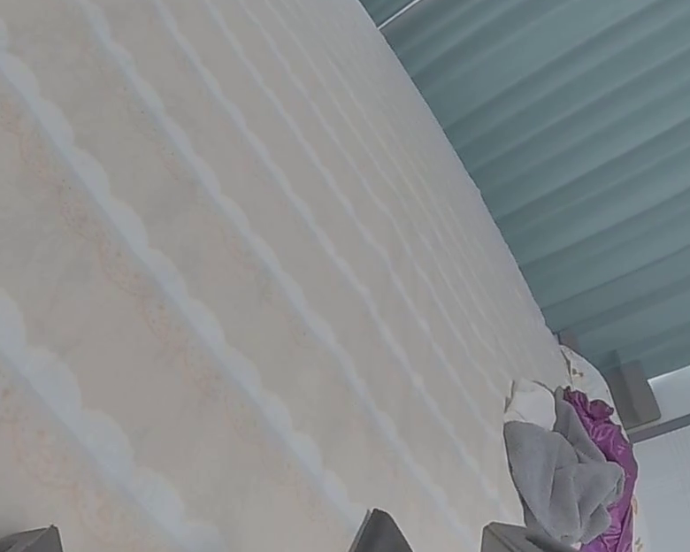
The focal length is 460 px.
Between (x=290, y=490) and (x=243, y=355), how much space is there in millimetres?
69

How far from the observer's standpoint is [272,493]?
192mm

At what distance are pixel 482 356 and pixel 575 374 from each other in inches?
38.69

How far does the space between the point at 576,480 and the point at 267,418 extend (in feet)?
1.54

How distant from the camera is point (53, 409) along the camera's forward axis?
126mm

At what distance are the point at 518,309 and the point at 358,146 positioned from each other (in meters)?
0.64

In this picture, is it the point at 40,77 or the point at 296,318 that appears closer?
the point at 40,77

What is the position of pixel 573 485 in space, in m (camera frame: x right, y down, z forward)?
(0.282, 0.243, 0.497)

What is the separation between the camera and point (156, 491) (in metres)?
0.14

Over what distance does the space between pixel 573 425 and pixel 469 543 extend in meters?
0.35

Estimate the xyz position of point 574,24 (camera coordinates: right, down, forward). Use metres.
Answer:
(0.743, -0.797, 1.313)

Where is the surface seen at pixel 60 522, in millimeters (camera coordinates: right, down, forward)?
(-86, 75, 111)

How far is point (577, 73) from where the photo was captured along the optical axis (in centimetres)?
137.5

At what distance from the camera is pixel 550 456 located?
1.702 feet

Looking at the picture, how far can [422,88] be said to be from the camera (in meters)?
1.52

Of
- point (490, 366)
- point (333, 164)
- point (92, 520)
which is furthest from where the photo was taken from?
point (490, 366)

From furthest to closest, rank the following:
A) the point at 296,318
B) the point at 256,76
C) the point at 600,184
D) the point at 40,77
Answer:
the point at 600,184 > the point at 256,76 > the point at 296,318 > the point at 40,77

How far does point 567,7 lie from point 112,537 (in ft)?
5.56

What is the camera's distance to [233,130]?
0.30 m

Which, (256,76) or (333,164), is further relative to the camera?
(333,164)

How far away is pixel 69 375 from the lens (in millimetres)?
137

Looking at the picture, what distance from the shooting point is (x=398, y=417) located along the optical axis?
0.32 meters
